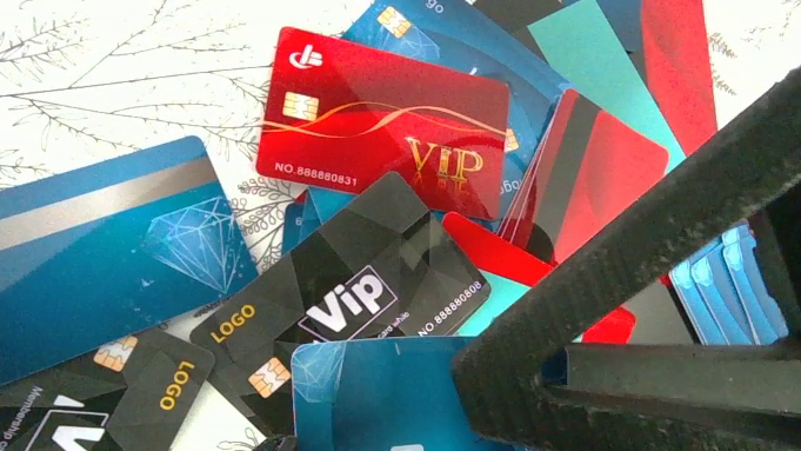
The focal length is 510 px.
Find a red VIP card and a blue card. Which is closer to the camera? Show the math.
Red VIP card: at (375, 112), depth ≈ 17.8 cm
Blue card: at (74, 258), depth ≈ 15.1 cm
Compare the depths: 15.1 < 17.8
Answer: blue card
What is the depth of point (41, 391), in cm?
14.5
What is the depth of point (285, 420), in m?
0.16
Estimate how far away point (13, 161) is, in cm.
15.0
